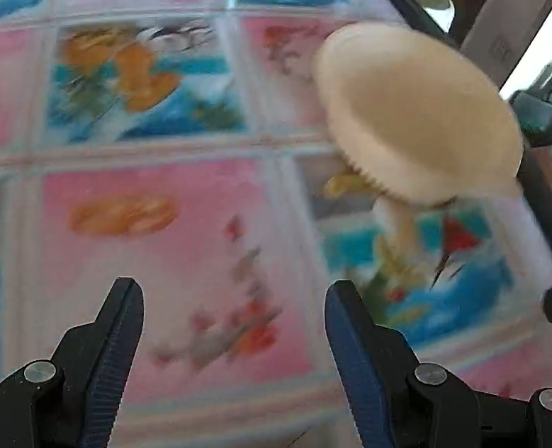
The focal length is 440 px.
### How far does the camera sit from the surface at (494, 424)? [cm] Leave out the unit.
7.2

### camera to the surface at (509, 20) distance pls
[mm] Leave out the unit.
1263

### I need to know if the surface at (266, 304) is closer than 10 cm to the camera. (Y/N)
N.

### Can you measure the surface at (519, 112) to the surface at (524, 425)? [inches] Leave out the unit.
53.7

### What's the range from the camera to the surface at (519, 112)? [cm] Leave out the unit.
117.5

